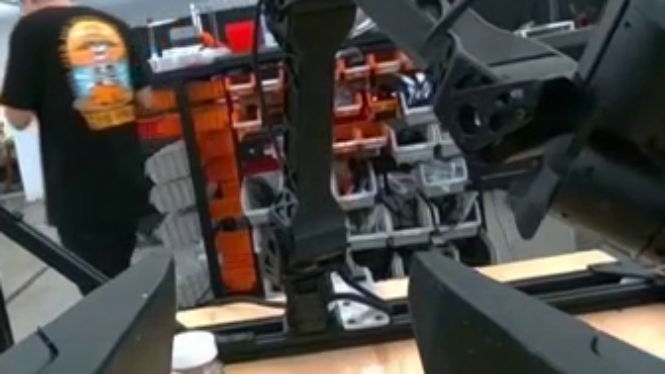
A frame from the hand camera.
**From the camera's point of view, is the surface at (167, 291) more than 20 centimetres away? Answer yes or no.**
No.

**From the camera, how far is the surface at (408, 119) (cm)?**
234.1 centimetres.

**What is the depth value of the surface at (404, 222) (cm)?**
246.3 centimetres.

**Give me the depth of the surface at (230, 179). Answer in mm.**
2773 millimetres.

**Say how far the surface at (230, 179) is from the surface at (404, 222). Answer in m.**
0.789 metres.

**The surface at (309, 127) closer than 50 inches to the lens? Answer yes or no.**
Yes.

